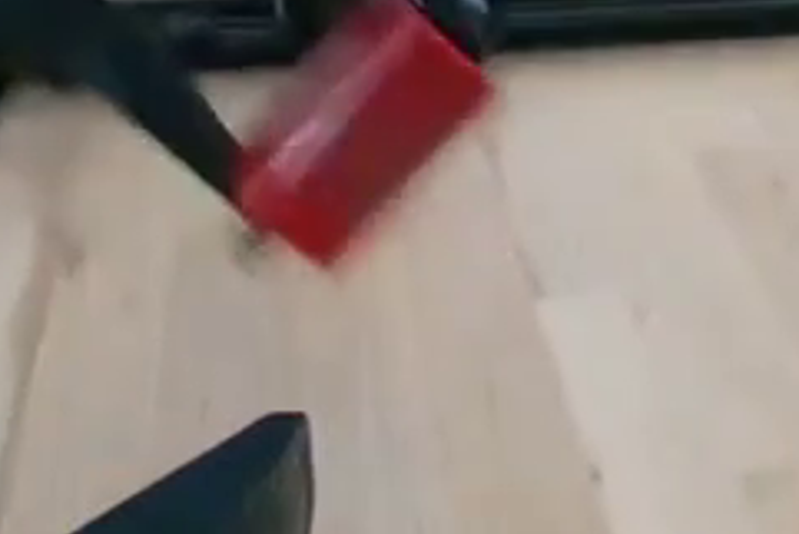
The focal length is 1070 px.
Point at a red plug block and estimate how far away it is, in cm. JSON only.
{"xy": [382, 94], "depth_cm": 21.8}
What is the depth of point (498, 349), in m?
0.394
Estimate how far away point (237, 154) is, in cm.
23.3
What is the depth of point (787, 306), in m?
0.414
